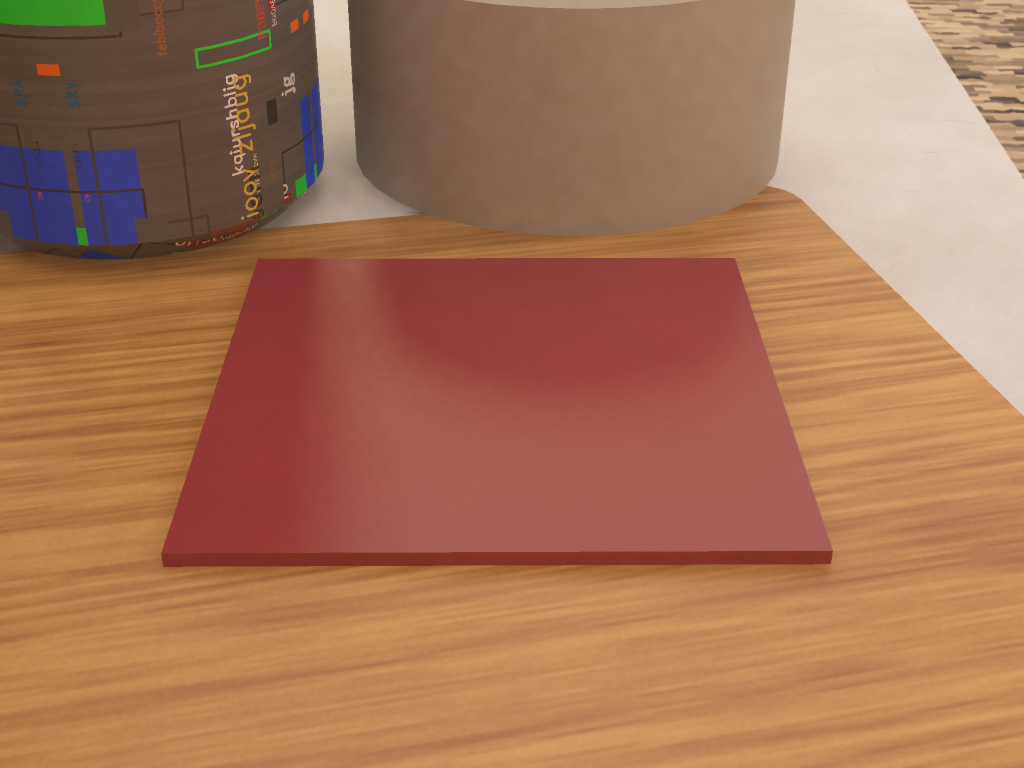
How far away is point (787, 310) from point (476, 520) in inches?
3.58

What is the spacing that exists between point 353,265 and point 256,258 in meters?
0.02

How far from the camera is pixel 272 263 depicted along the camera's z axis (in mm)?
279

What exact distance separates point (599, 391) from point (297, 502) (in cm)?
5.7

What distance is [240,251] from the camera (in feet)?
0.95

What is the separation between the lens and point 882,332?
260mm

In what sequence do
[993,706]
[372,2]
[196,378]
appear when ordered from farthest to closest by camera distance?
[372,2]
[196,378]
[993,706]

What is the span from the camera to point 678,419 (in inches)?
9.04

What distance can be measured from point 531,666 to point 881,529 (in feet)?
0.20

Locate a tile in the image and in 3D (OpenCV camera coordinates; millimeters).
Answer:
(496, 420), at (-3, 6, 229)

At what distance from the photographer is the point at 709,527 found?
205 millimetres

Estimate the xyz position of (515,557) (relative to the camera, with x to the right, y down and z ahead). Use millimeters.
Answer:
(1, 25, 200)

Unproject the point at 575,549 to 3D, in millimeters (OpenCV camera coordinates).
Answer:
(9, 23, 200)

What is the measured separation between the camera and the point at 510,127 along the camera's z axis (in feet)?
0.94

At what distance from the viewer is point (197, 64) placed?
26.6cm

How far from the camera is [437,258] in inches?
11.05

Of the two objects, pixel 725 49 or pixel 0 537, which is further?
pixel 725 49

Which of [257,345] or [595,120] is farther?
[595,120]
